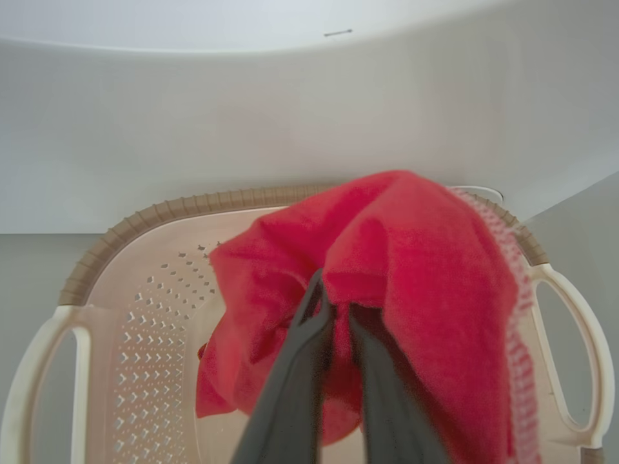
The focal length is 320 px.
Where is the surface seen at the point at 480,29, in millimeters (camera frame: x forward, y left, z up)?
(105, -61, 73)

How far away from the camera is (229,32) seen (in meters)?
0.117

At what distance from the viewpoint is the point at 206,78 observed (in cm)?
13.1

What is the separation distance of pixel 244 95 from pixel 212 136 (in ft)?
0.129

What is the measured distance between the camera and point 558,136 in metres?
0.173

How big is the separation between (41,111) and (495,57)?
0.655 ft

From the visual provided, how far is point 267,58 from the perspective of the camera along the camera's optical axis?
0.121m

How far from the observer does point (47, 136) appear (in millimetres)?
168

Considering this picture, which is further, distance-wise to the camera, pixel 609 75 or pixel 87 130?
pixel 87 130

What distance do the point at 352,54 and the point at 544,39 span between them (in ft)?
0.244

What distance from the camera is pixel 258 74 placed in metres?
0.128

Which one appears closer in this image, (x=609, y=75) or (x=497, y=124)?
(x=609, y=75)

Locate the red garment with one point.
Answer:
[418, 258]

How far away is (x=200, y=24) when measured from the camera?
0.116 m

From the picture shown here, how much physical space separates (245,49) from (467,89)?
3.86 inches

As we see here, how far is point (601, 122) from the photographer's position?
158 millimetres

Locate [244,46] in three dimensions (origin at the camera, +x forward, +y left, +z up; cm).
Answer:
(11.9, 2.5, 7.0)
